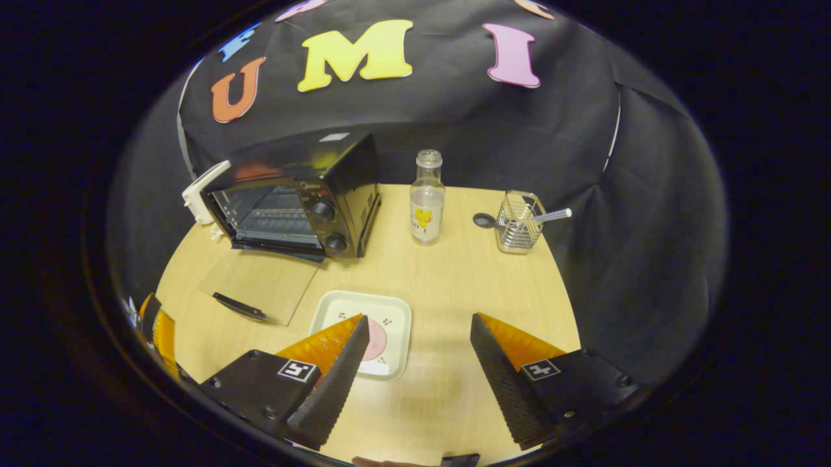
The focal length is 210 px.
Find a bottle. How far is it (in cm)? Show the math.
Location: (426, 204)
Endpoints: (410, 197), (445, 197)
Size in pixels = 445 - 410 = 35 px
Real size ≈ 5.8 cm
Distance from the camera = focal length * real size / size in pixels = 210 * 5.8 / 35 = 34.8 cm
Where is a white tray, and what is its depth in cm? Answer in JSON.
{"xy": [389, 311], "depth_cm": 30.5}
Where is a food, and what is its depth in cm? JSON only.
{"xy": [374, 343], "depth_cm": 26.4}
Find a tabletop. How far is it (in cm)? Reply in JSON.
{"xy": [454, 285], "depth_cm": 34.3}
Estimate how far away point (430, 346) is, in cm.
26.2
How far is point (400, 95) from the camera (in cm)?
43.6
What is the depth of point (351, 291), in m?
0.333
